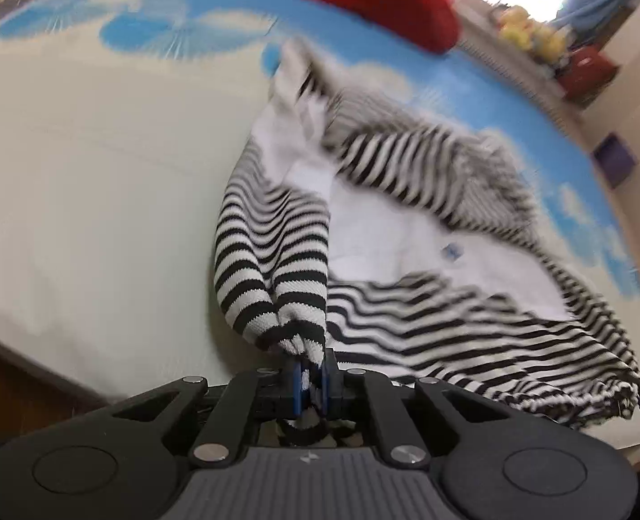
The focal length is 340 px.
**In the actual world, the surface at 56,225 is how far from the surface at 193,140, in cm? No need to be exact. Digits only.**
16

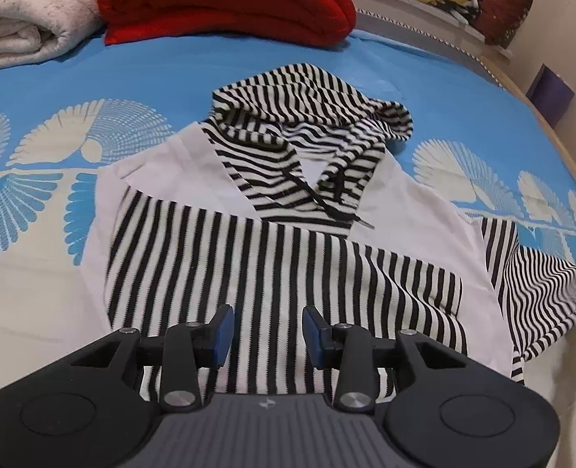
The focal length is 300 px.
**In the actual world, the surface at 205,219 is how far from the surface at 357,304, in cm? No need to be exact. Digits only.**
17

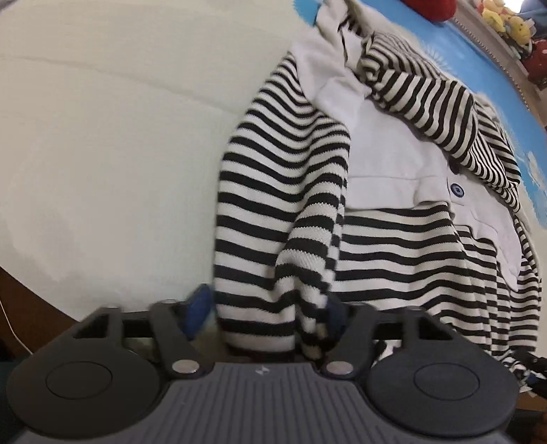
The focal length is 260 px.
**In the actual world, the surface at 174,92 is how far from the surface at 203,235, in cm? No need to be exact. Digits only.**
13

